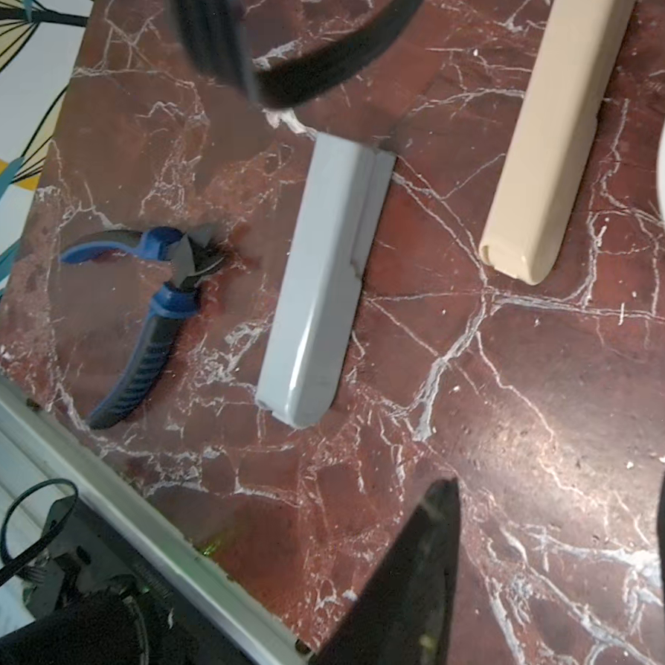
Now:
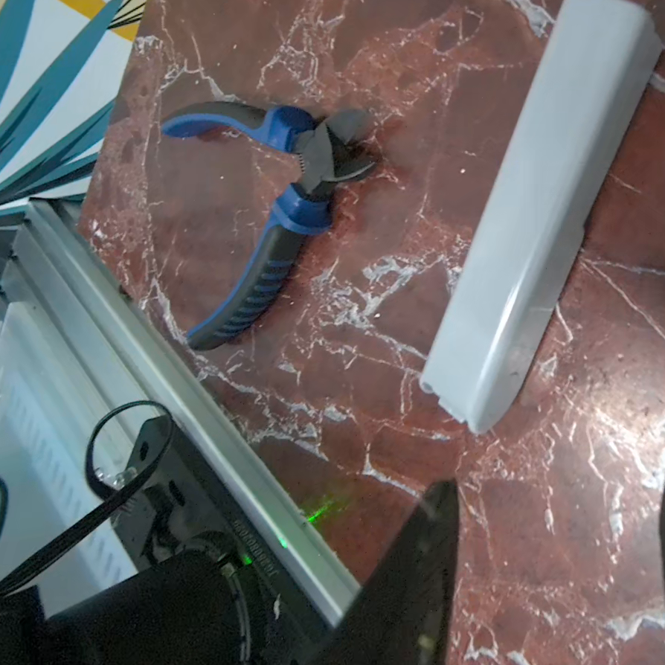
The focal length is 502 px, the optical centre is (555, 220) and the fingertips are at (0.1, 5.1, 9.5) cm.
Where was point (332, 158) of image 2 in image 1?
[193, 258]
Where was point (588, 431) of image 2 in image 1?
[379, 414]
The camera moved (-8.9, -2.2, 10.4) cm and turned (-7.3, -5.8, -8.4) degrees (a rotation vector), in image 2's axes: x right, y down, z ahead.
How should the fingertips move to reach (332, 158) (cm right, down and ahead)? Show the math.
Match in image 1: (193, 258)
Lens distortion: small
Corrected for the turn = (193, 258) rotated by (7.3, 5.8, 8.4) degrees = (267, 147)
Disparity in x = 267 − 332 = -65 px
Pixels from centre = 267 − 555 = -288 px
Depth = (focal length × move right − pixels from centre × move ahead) ÷ disparity = (502 × (-8.9) − (-288) × 10.4) ÷ (-65) = (-4467.8 − (-2995.2)) ÷ (-65) = -1472.6 ÷ (-65) = 22.7 cm
Right of the camera ≈ -10.0 cm
Down from the camera ≈ -2.6 cm
Offset = (right, down, depth) − fingertips = (-10.0, -2.6, 22.7) − (0.1, 5.1, 9.5) = (-10.1, -7.7, 13.2) cm
Between the fingers? no
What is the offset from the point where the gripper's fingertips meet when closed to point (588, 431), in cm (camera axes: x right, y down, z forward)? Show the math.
Match in image 1: (379, 414)
Lens distortion: small
Corrected for the turn = (379, 414) rotated by (7.3, 5.8, 8.4) degrees = (419, 317)
Disparity in x = 419 − 588 = -169 px
Pixels from centre = 419 − 555 = -136 px
Depth = (focal length × move right − pixels from centre × move ahead) ÷ disparity = (502 × (-8.9) − (-136) × 10.4) ÷ (-169) = (-4467.8 − (-1414.4)) ÷ (-169) = -3053.4 ÷ (-169) = 18.1 cm
Right of the camera ≈ 1.2 cm
Down from the camera ≈ 7.1 cm
Offset = (right, down, depth) − fingertips = (1.2, 7.1, 18.1) − (0.1, 5.1, 9.5) = (1.1, 2.0, 8.6) cm
Between the fingers? no
